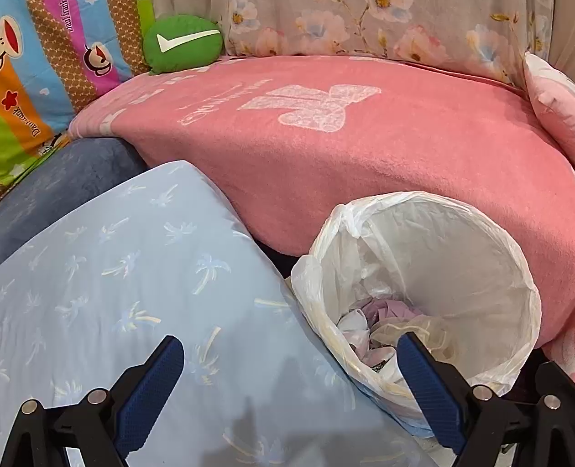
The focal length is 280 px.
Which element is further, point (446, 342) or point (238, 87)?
point (238, 87)

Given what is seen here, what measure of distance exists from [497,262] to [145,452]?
407 mm

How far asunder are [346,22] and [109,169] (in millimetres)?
877

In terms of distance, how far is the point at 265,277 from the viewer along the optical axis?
0.882 feet

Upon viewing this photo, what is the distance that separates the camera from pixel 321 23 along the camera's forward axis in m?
0.785

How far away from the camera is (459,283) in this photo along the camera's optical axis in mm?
332

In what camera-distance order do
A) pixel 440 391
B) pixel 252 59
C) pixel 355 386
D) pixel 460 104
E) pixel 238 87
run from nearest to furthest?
1. pixel 440 391
2. pixel 355 386
3. pixel 460 104
4. pixel 238 87
5. pixel 252 59

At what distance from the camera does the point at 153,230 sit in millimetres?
337

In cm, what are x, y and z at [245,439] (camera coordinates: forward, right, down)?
(16.1, -3.1, 14.8)

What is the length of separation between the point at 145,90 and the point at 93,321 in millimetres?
851

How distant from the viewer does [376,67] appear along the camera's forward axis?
26.79 inches

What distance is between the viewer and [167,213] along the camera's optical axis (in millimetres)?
359

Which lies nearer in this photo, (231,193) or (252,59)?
(231,193)

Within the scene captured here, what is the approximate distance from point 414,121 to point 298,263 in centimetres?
35.0

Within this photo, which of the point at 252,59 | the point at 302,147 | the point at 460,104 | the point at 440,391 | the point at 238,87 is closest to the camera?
the point at 440,391

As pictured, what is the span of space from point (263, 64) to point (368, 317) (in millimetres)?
804

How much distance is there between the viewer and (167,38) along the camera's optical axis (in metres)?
0.902

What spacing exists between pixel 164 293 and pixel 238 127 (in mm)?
300

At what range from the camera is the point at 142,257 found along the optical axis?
0.304 meters

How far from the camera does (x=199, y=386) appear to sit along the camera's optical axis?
19.3 centimetres

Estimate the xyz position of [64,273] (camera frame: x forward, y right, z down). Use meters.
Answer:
(0.297, -0.311, 0.047)

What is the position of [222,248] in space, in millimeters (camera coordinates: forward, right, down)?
(302, -71, 16)

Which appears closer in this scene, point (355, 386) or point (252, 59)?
point (355, 386)
